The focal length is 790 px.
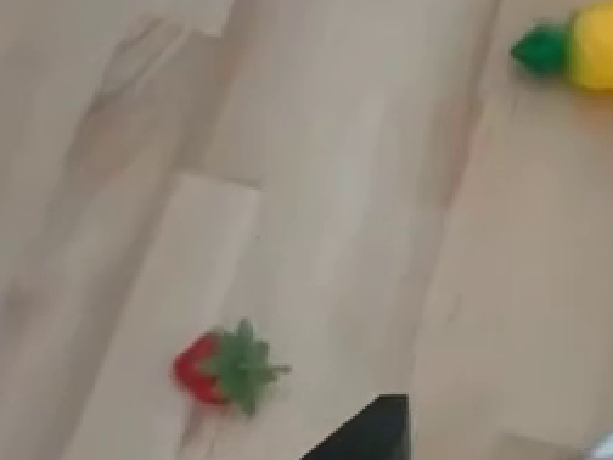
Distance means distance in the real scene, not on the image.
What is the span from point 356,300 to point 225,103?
124 mm

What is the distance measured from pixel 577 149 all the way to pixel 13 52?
0.976ft

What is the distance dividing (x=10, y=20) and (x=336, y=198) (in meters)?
0.188

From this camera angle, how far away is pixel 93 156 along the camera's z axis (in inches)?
16.27

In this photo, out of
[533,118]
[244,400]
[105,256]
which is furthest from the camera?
[533,118]

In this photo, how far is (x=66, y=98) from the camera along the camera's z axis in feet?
1.392

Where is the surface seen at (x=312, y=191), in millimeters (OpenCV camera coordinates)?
(5, -19, 411)

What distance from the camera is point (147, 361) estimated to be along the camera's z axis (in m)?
0.379

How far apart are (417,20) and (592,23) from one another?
3.89 inches

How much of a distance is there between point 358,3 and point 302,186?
4.62 inches

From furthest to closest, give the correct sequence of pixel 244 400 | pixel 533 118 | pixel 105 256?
pixel 533 118
pixel 105 256
pixel 244 400

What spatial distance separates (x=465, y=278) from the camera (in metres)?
0.398

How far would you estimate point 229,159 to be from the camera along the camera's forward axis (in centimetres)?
41.5

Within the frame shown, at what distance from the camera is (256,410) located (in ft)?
1.224

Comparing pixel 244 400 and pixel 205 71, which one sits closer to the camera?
pixel 244 400

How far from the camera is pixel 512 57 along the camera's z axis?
44.4 centimetres

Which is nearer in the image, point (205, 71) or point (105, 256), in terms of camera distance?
point (105, 256)

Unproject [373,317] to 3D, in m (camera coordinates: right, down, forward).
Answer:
(0.034, 0.044, 0.390)

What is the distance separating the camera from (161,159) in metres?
0.414

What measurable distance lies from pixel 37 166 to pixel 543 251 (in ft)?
0.838

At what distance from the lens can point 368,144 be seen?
42.1cm

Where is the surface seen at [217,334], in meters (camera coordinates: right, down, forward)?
(-0.037, 0.047, 0.357)
